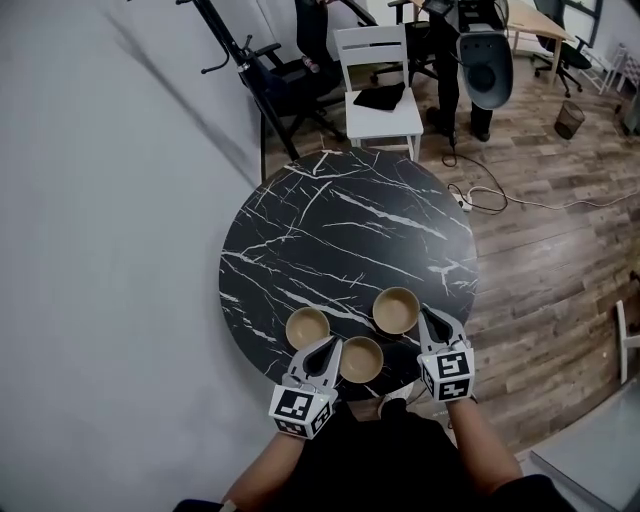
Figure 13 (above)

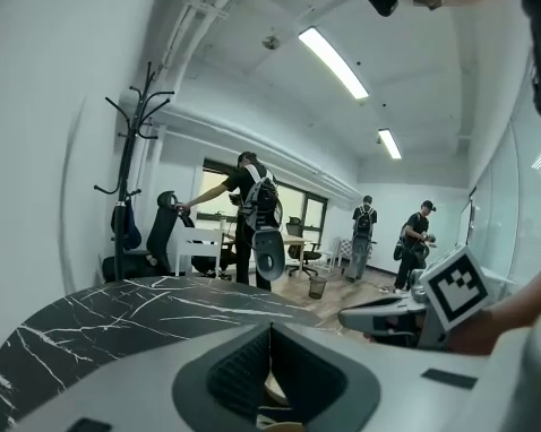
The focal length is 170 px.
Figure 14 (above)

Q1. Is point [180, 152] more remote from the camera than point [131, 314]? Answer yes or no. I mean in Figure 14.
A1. Yes

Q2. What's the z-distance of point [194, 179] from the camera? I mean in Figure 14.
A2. 2.28 m

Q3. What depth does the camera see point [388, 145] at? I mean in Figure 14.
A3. 3.06 m

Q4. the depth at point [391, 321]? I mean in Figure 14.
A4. 0.16 m

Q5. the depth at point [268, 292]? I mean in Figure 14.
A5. 0.61 m

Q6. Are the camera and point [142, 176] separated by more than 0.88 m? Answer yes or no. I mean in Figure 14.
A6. Yes

